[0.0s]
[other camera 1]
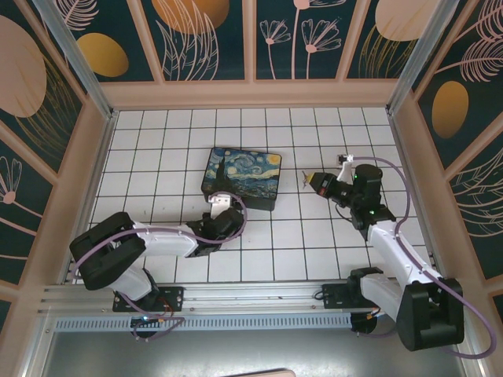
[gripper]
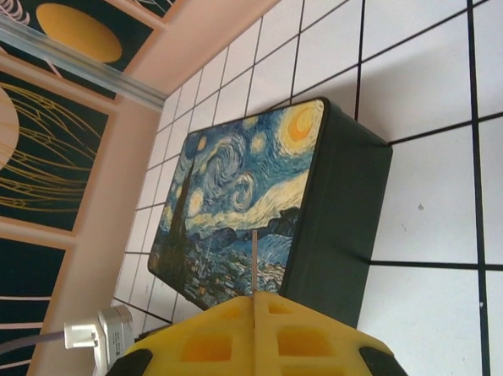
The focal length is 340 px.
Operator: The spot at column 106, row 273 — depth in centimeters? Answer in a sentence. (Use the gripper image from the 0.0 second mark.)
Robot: The spot at column 106, row 273 is at a depth of 77.5 cm.
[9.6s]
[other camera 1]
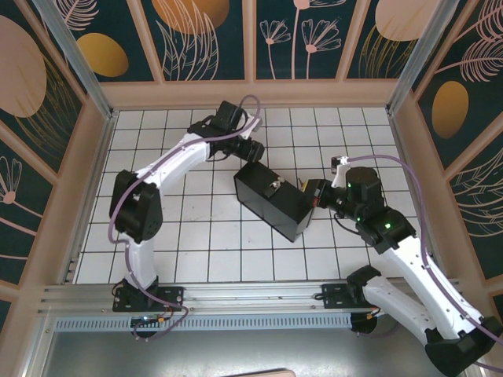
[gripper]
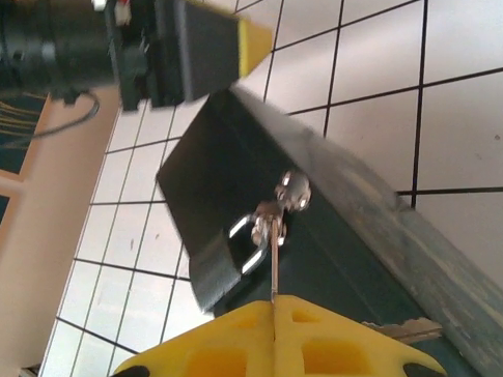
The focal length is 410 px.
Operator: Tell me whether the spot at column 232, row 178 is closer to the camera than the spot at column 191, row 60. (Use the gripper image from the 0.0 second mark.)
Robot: yes
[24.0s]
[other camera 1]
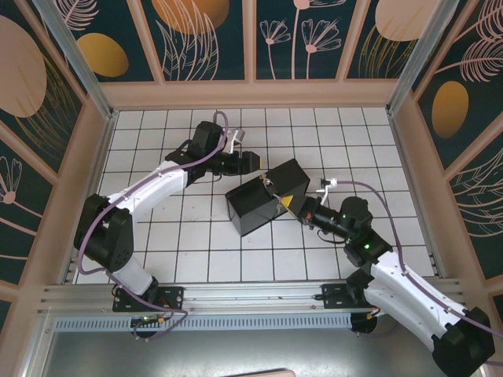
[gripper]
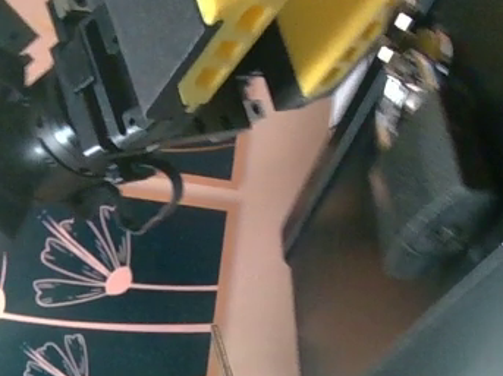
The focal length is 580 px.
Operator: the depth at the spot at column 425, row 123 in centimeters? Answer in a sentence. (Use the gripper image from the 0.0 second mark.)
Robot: The spot at column 425, row 123 lies at roughly 26.2 cm from the camera.
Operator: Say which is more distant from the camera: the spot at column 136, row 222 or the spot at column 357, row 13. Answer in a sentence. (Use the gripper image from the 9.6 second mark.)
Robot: Of the pair the spot at column 136, row 222 and the spot at column 357, row 13, the one farther out is the spot at column 136, row 222.
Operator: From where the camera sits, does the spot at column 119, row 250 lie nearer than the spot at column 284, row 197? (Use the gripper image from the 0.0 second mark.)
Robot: no
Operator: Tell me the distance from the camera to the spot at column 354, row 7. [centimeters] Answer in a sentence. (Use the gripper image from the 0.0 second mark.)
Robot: The distance between the camera and the spot at column 354, row 7 comes out to 37.4 cm.
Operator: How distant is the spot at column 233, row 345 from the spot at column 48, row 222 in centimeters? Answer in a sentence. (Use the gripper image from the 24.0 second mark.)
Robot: The distance of the spot at column 48, row 222 from the spot at column 233, row 345 is about 29.7 cm.
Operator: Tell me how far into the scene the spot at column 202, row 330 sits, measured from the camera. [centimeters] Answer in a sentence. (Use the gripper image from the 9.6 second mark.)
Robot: From the lens, the spot at column 202, row 330 is about 7.7 cm away.
